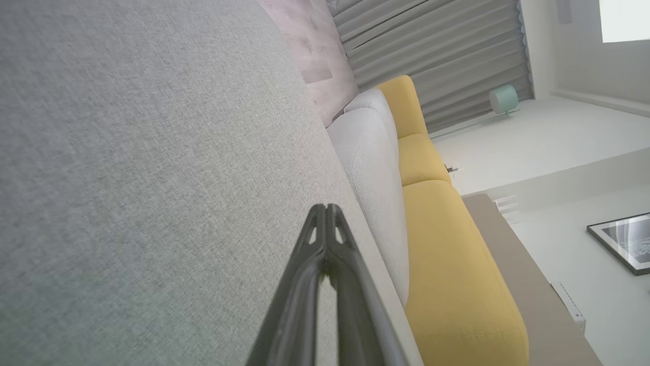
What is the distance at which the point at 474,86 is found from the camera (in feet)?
10.285

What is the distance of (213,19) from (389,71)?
350.7cm

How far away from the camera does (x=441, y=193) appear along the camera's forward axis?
1474mm

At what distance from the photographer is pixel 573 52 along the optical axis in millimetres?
2455

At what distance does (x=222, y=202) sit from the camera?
0.172 m

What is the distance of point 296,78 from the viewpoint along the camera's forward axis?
0.383 meters

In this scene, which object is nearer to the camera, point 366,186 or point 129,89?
point 129,89

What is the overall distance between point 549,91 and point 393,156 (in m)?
2.990

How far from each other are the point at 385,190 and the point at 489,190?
1.386 meters

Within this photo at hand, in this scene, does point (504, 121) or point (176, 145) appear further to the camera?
point (504, 121)

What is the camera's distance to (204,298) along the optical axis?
5.64 inches

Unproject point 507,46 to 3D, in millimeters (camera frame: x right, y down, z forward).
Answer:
(2195, -1772, 2868)

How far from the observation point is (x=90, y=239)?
106mm

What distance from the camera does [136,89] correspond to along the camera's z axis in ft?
0.463

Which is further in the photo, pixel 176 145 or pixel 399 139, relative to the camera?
pixel 399 139

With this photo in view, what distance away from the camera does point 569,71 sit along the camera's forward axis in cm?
259.9

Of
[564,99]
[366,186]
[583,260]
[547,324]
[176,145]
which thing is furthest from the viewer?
[564,99]

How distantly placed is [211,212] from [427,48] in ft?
12.120

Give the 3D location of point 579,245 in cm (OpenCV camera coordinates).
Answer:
(149.7, 30.7, 138.3)

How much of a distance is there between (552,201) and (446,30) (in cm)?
238.0

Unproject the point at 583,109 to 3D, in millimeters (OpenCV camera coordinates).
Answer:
(2491, -817, 2255)

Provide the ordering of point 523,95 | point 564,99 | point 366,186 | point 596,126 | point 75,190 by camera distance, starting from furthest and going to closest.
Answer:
point 523,95 > point 564,99 > point 596,126 > point 366,186 > point 75,190

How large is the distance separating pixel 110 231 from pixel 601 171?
7.982 ft
